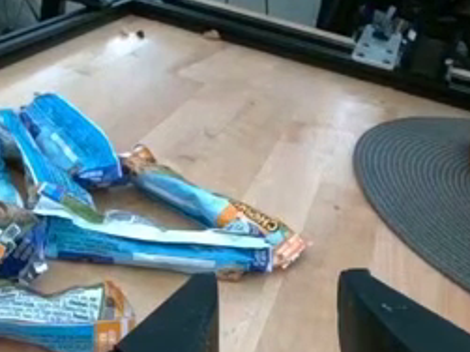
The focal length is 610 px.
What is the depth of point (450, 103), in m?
0.67
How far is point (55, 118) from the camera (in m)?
0.42
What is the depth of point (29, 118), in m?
0.42
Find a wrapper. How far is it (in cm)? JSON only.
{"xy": [220, 212], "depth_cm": 36.0}
